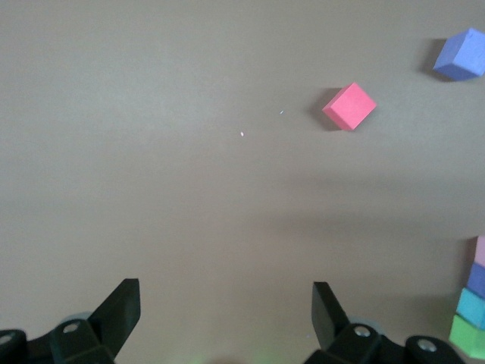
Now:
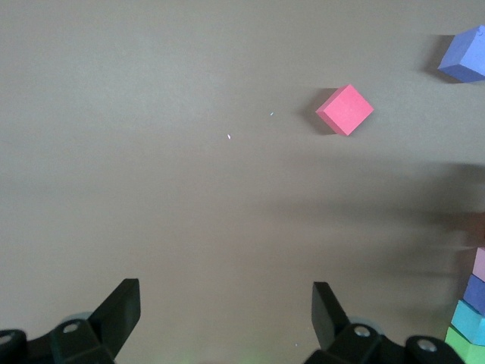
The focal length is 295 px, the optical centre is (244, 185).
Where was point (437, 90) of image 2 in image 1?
[434, 88]
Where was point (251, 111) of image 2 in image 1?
[262, 110]
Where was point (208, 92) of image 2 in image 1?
[222, 93]
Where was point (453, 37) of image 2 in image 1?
[445, 40]
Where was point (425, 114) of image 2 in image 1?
[423, 110]
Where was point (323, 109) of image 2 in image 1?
[330, 105]
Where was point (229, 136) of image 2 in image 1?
[242, 134]
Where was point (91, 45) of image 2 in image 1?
[114, 51]
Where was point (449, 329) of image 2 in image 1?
[456, 317]
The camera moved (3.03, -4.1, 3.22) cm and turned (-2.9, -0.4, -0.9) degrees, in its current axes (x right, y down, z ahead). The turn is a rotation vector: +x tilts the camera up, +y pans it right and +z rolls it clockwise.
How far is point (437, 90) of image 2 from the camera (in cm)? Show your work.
Same point in image 1: (434, 88)
Lens distortion: small
Corrected for the turn = (434, 88) rotated by (2.9, 0.4, 0.9) degrees = (442, 74)
Shift in y = 74 - 90 = -16 px
Pixels from centre = 74 - 185 = -111 px
Depth = (focal length * move down - pixels from centre * move ahead) / shift = (295 * (-4.1) - (-111) * 3.22) / (-16) = (-1209.5 - (-357.42)) / (-16) = -852.08 / (-16) = 53.3 cm
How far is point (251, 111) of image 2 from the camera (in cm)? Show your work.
Same point in image 1: (262, 110)
Lens distortion: small
Corrected for the turn = (262, 110) rotated by (2.9, 0.4, 0.9) degrees = (266, 94)
Shift in y = 94 - 111 = -17 px
Pixels from centre = 94 - 185 = -91 px
Depth = (focal length * move down - pixels from centre * move ahead) / shift = (295 * (-4.1) - (-91) * 3.22) / (-17) = (-1209.5 - (-293.02)) / (-17) = -916.48 / (-17) = 53.9 cm
